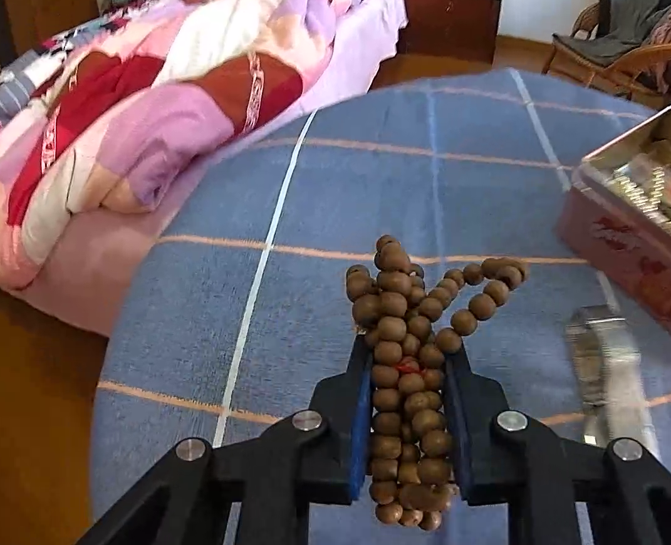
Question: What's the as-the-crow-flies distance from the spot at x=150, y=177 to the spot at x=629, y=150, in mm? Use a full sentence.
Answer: A string stretched from the spot at x=150, y=177 to the spot at x=629, y=150 would measure 509 millimetres.

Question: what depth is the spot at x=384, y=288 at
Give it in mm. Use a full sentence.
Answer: The distance between the lens and the spot at x=384, y=288 is 114 millimetres.

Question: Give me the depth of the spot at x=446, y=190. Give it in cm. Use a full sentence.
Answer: The spot at x=446, y=190 lies at roughly 22.4 centimetres from the camera.

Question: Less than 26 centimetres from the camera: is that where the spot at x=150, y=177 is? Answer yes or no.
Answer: No.

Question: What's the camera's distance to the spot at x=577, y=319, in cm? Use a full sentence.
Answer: The spot at x=577, y=319 has a depth from the camera of 16.3 centimetres.

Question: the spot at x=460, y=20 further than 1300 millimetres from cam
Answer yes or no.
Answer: Yes.

